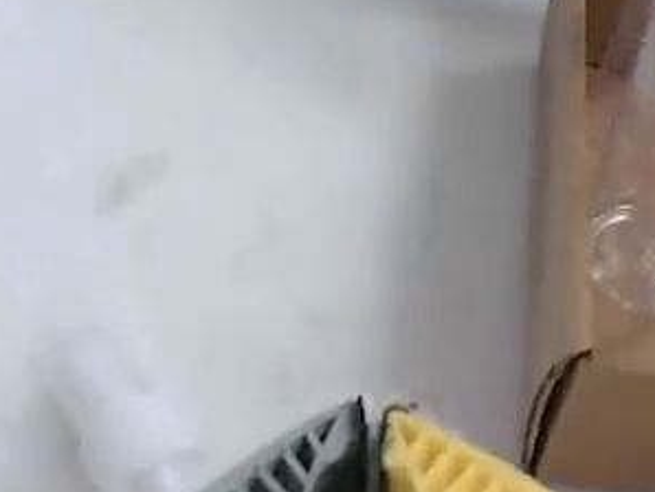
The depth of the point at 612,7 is 30.2 centimetres.
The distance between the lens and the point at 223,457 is 23.0 centimetres.
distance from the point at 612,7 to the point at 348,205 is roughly 10.8 centimetres
